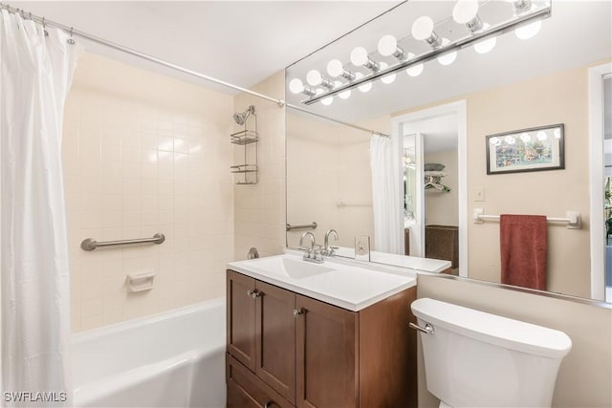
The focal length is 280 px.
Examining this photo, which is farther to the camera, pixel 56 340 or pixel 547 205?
pixel 56 340

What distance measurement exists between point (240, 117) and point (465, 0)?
1.78m

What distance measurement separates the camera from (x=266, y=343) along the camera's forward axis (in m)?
1.35

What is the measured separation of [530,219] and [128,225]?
239 cm

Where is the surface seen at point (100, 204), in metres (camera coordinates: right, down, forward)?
(-1.42, 0.00, 1.93)

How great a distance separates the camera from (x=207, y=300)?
2.47 meters

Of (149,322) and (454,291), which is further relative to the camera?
(149,322)

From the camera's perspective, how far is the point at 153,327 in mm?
2074

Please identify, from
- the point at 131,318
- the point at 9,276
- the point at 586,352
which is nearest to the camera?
the point at 586,352

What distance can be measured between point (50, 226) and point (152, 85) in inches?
54.9

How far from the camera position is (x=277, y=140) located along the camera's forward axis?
7.22 feet

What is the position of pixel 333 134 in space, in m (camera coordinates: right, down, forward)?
(0.18, -0.47, 1.86)

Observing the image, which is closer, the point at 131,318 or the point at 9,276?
the point at 9,276

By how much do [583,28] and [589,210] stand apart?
65cm

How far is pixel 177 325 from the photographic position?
7.20ft

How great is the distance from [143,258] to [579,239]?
2.50 metres

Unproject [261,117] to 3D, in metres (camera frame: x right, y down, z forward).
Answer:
(-0.37, -0.73, 2.35)

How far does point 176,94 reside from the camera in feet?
7.51

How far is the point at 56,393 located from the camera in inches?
47.8

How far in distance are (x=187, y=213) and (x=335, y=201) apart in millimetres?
1303

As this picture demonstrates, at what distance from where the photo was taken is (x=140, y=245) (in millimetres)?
2109

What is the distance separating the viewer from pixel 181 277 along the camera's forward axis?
232 centimetres

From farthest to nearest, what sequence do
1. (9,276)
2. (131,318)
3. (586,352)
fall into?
(131,318)
(9,276)
(586,352)
